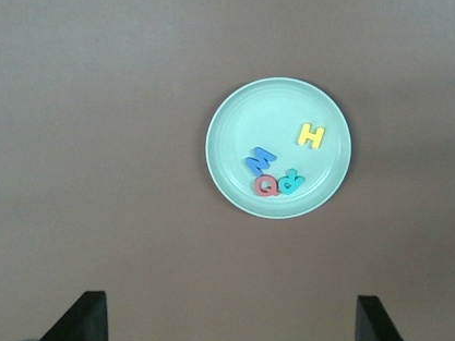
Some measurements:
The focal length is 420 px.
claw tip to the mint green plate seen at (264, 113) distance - 44.6 centimeters.
